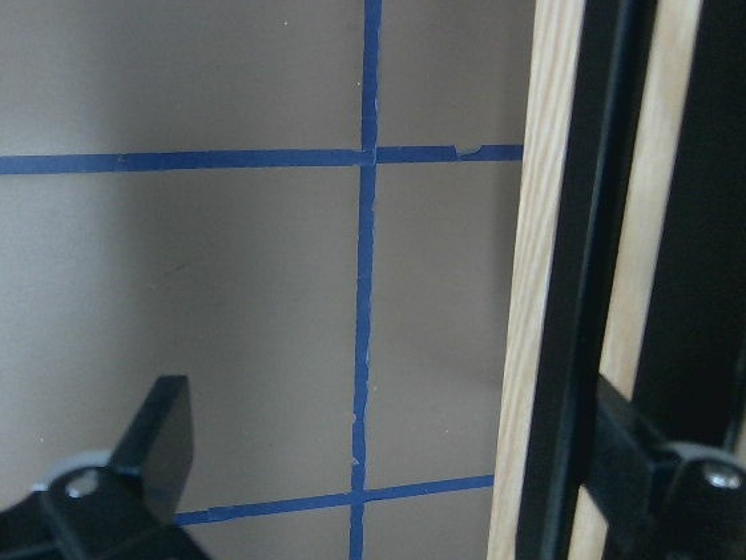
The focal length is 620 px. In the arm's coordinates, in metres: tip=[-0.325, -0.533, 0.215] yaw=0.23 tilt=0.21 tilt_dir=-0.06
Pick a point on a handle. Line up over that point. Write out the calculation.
Handle: pixel (587, 254)
Going straight down, the gripper lands at: (283, 210)
Error right in the image ≈ 0.029 m
Error up in the image ≈ 0.046 m (measured parallel to the ground, though from here the point appears below the landing spot)
Image right, in the arm's axes = (cos(yaw), sin(yaw)) = (cos(0.23), sin(0.23)) = (0.974, 0.228)
Image up, in the arm's axes = (-sin(yaw), cos(yaw)) = (-0.228, 0.974)
Move = error right × image right + error up × image up = 0.029 × (0.974, 0.228) + 0.046 × (-0.228, 0.974) = (0.018, 0.051) m
Target = tip + move = (-0.325, -0.533) + (0.018, 0.051) = (-0.307, -0.482) m
Distance to move = √(0.018² + 0.051²) = 0.054 m
Lined up to begin with (within 0.02 m)? 0.054 ≥ 0.02, so no
